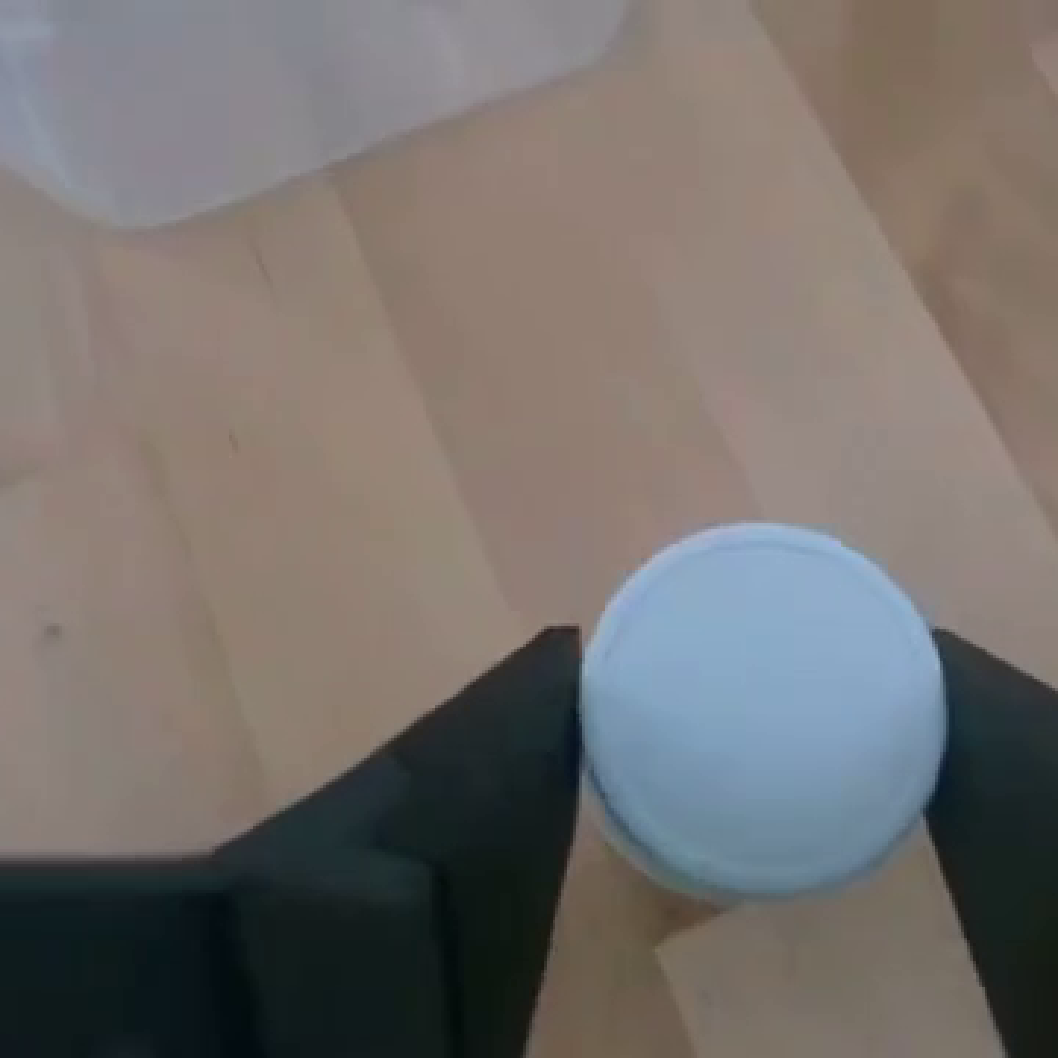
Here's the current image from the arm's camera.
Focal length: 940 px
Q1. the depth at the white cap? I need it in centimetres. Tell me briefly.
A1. Roughly 9 centimetres from the viewpoint.

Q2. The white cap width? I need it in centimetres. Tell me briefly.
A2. Maybe 3 centimetres.

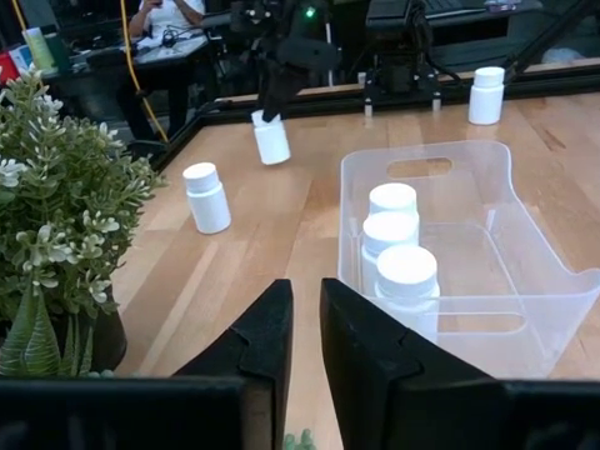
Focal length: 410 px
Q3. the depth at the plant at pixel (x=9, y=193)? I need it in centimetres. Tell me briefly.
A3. Roughly 21 centimetres from the viewpoint.

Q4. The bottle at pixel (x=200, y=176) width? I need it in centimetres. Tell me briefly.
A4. Maybe 4 centimetres.

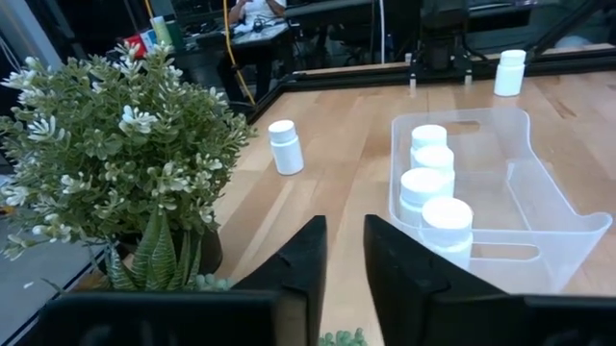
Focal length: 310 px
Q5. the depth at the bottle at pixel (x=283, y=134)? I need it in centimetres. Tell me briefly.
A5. Roughly 43 centimetres from the viewpoint.

